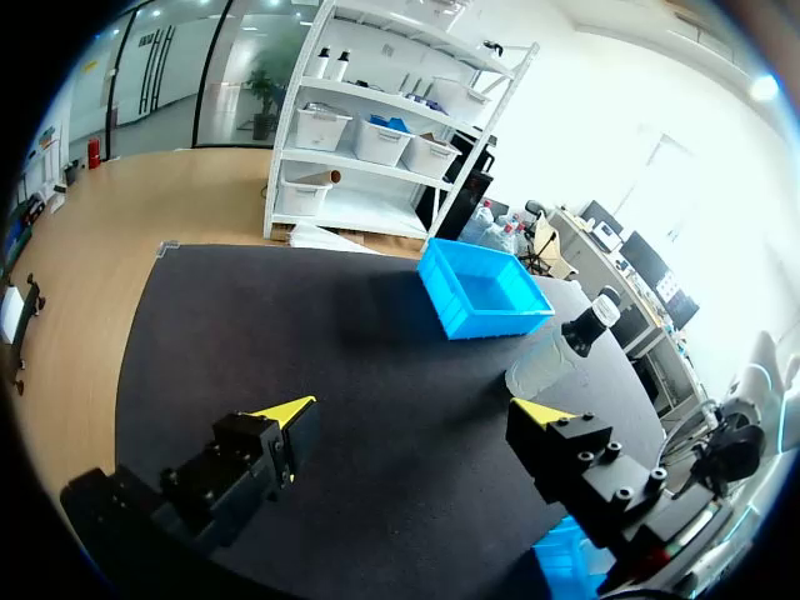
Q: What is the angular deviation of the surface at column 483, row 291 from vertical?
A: About 89 degrees
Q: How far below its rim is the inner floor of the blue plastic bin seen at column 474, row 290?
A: About 7 cm
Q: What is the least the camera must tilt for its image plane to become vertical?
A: About 42 degrees
